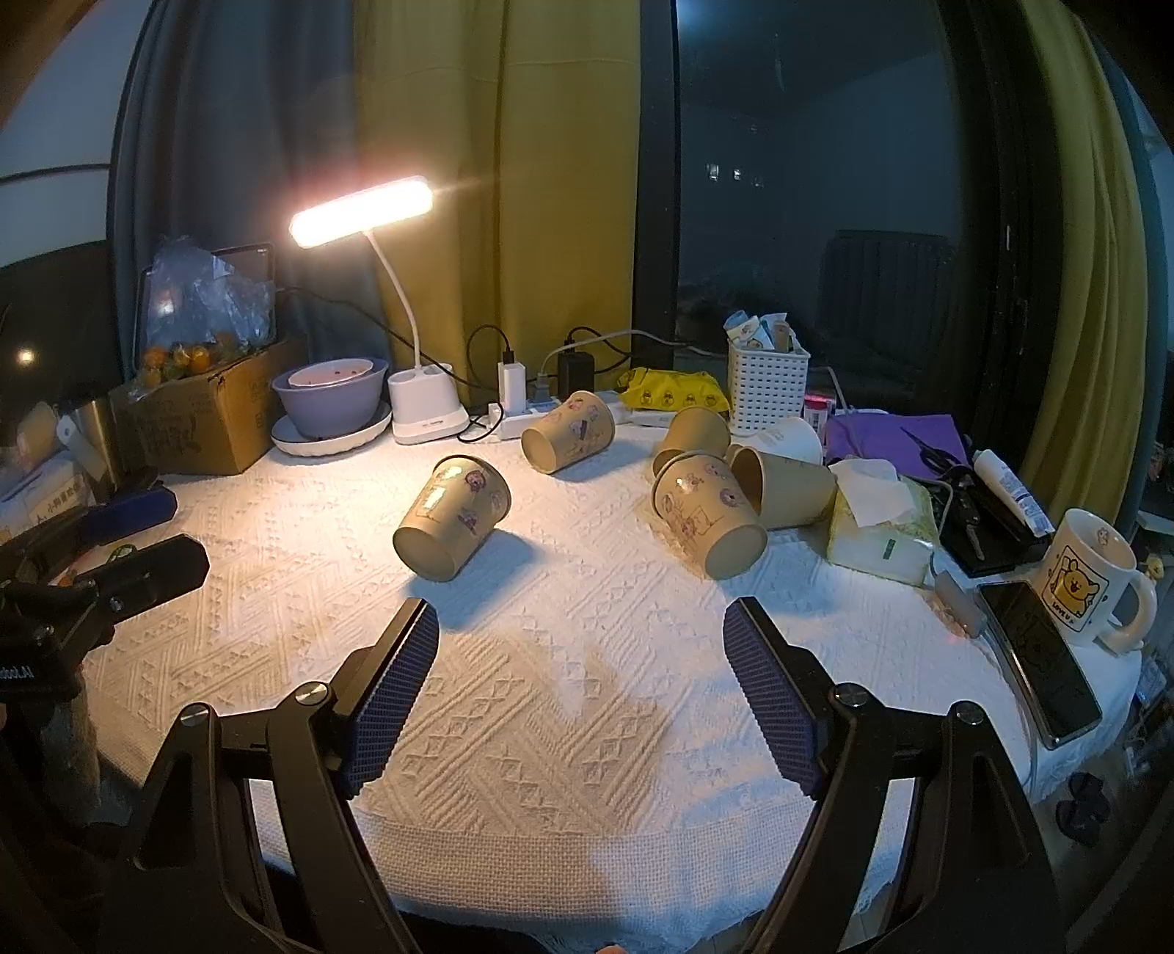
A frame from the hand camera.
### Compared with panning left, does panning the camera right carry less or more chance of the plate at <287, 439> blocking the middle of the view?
less

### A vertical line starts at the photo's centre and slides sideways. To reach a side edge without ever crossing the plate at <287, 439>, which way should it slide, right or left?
right

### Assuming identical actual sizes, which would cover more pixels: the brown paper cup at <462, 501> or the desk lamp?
the brown paper cup

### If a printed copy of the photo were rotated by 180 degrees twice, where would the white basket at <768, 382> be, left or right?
right

